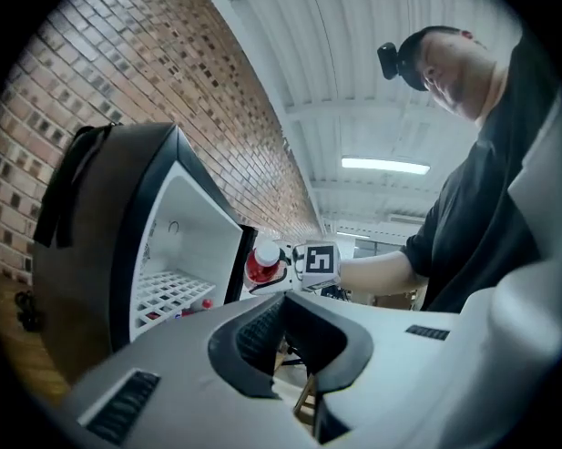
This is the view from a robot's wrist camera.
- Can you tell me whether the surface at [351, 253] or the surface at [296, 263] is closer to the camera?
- The surface at [296, 263]
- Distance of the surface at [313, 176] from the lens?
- ~2.83 m
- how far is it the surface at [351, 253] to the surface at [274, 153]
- ~4.71 m
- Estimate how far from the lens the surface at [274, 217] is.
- ~1.53 m
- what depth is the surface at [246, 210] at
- ~1.08 m
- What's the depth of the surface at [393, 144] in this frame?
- ~1.46 m
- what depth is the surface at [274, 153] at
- ~1.32 m
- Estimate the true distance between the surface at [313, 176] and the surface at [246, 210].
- ~2.21 m
